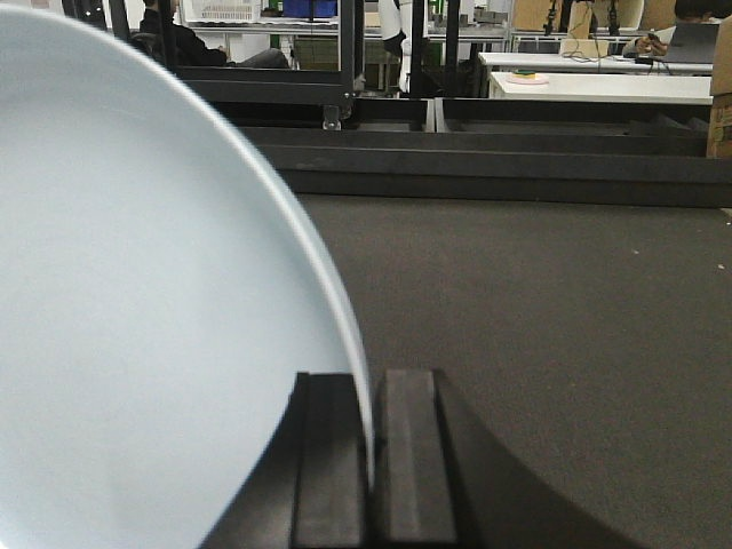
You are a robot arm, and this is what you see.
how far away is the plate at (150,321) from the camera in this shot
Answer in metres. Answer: 0.168
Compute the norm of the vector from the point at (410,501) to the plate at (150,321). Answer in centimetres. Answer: 11.6
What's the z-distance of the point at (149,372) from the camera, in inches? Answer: 6.7
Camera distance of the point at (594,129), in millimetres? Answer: 1610
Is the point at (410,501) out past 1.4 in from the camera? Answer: Yep
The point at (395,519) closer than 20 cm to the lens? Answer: Yep
